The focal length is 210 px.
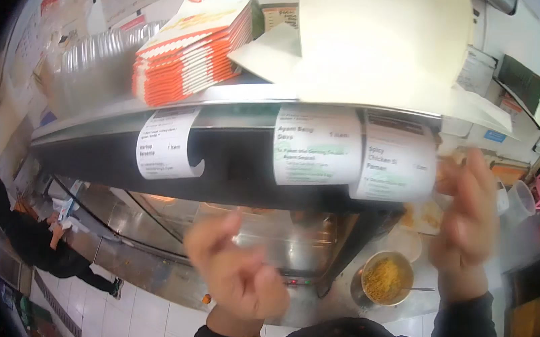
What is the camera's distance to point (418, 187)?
0.371ft

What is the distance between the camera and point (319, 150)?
125 mm

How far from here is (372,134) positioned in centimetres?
12.1

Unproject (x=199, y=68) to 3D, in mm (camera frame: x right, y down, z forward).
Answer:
(-56, -76, 138)

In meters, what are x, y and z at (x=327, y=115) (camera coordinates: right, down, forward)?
(0.039, -0.037, 0.134)

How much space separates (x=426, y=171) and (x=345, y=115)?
70 mm

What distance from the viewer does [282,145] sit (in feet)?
0.426

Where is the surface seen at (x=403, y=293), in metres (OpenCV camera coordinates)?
(0.431, 0.420, 0.483)

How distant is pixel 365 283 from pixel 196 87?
0.702 meters

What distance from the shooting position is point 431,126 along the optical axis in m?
0.121

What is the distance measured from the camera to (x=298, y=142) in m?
0.127

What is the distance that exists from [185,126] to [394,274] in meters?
0.714

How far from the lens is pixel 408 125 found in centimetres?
12.4

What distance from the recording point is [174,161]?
0.143m

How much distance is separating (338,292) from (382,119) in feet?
2.121

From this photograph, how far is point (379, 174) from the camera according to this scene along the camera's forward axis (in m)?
0.119
